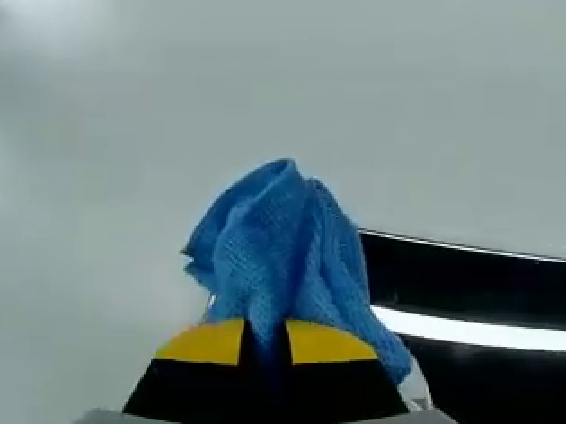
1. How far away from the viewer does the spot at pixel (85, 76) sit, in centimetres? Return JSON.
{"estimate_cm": 26}
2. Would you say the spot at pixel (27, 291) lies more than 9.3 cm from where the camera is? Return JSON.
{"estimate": true}
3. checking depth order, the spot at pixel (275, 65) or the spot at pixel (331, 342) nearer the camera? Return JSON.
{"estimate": "spot at pixel (331, 342)"}
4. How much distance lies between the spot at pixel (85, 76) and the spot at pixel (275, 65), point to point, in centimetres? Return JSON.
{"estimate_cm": 16}
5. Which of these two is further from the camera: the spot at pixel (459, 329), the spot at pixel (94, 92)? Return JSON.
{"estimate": "spot at pixel (94, 92)"}
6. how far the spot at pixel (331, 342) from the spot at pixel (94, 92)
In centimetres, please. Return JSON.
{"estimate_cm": 25}
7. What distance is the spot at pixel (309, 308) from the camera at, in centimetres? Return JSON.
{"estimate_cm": 12}
